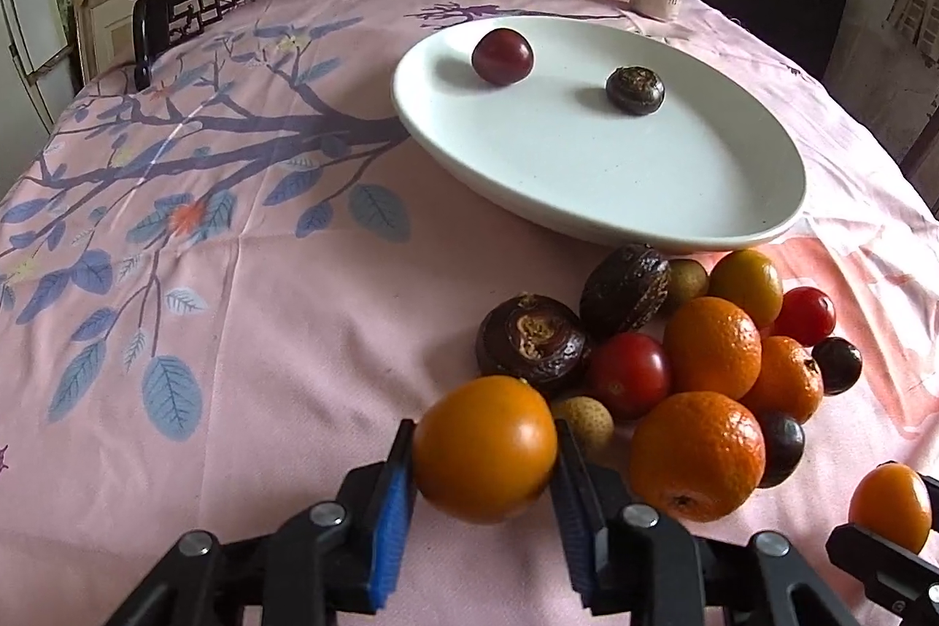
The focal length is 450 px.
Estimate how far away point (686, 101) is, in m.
0.28
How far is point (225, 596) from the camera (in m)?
0.06
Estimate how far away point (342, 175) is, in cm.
22.3
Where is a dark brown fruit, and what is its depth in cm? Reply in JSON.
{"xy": [635, 89], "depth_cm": 25.3}
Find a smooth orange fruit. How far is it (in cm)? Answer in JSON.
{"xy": [485, 449], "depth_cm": 9.6}
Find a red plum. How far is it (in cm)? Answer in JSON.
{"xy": [503, 55], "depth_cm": 25.1}
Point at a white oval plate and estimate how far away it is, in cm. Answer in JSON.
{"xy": [700, 195], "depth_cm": 22.5}
